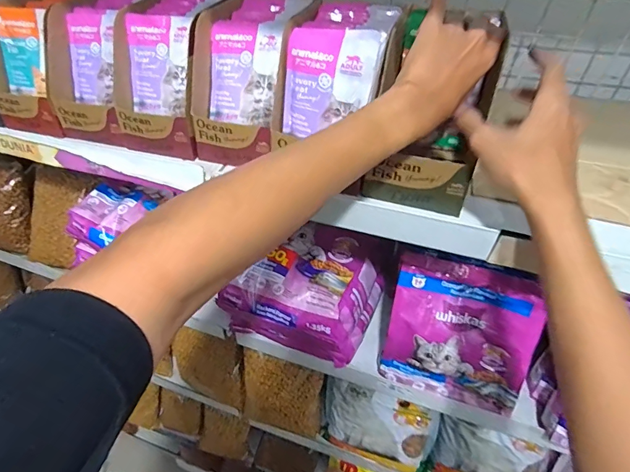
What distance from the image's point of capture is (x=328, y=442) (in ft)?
2.659

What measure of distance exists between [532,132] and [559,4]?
36.3 centimetres

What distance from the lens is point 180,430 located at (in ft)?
3.378

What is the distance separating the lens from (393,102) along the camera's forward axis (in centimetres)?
32.5

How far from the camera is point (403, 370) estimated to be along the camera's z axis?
58.6cm

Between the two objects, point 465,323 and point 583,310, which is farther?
point 465,323

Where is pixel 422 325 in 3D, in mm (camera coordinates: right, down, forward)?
(136, 115, 552)

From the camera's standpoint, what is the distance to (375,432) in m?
0.762

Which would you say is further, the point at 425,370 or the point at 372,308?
the point at 372,308

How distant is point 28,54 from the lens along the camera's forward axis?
1.592 ft

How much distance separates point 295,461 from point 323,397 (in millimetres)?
299

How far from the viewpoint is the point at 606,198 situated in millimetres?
454

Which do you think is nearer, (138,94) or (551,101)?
(551,101)

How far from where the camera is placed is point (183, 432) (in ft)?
3.374

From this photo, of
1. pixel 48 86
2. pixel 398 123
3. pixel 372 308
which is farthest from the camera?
pixel 372 308

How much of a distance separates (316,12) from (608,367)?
0.424 m

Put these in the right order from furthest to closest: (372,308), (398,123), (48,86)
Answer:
(372,308), (48,86), (398,123)

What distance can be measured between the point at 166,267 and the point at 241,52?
333 millimetres

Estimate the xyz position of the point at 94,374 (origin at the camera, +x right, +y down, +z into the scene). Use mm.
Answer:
(-96, 60, 169)

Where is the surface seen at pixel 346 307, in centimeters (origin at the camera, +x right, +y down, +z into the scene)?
(3.9, 9.4, 55.4)

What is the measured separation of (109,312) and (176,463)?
1269 mm

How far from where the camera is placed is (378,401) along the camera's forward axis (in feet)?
2.422

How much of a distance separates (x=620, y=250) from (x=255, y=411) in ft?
2.190
